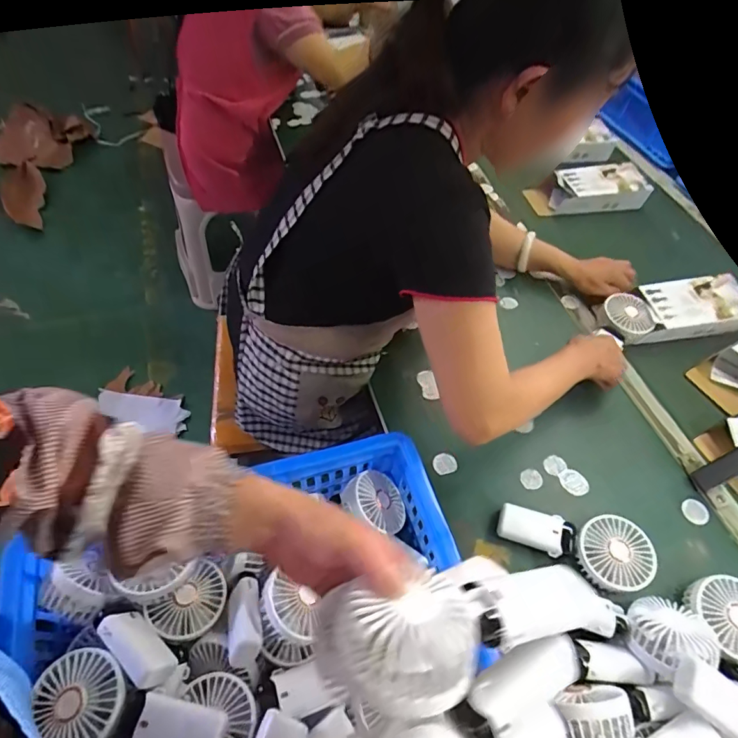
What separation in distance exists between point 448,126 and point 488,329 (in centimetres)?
23.4

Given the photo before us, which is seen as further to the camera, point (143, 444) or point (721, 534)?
point (721, 534)

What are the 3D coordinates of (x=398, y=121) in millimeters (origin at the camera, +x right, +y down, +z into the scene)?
(33, -280, 511)

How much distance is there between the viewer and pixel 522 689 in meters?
0.308

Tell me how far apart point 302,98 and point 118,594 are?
3.711 feet

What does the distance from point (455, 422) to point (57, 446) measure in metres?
0.403

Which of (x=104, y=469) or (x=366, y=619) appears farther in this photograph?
(x=104, y=469)

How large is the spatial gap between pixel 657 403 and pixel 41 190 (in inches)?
85.52

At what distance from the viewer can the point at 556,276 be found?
2.726 feet

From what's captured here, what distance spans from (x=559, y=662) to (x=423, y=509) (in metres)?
0.271

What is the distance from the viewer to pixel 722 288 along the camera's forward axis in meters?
0.793

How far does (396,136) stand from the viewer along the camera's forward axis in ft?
1.653

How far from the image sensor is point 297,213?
56.8 cm

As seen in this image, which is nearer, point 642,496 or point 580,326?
point 642,496

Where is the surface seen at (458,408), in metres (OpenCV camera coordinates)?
(0.109, 0.048, 0.547)

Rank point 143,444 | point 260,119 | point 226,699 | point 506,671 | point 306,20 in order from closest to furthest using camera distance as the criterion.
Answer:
point 506,671
point 143,444
point 226,699
point 306,20
point 260,119

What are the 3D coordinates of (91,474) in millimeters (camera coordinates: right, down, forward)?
(-199, 76, 324)

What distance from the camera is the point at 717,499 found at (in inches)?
25.00

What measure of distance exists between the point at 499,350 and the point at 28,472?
0.455 meters

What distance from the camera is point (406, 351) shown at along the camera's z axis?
0.746m

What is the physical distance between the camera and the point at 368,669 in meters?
0.261

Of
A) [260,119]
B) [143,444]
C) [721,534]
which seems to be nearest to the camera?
[143,444]

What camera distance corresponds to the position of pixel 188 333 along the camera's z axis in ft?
4.869
